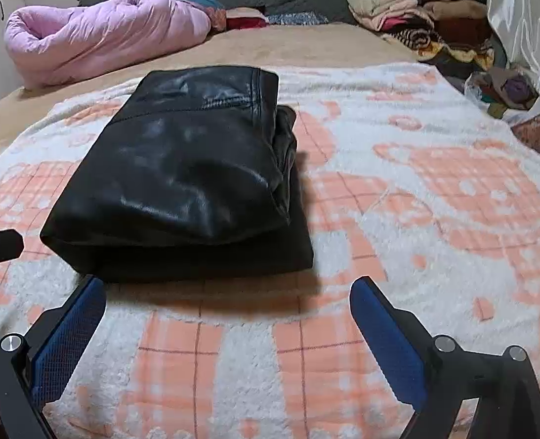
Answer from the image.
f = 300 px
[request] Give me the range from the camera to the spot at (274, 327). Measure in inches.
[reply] The camera is 8.7 inches from the spot at (274, 327).
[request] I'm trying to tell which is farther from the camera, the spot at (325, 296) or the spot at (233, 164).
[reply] It would be the spot at (325, 296).
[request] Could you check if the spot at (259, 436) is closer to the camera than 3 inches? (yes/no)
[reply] no
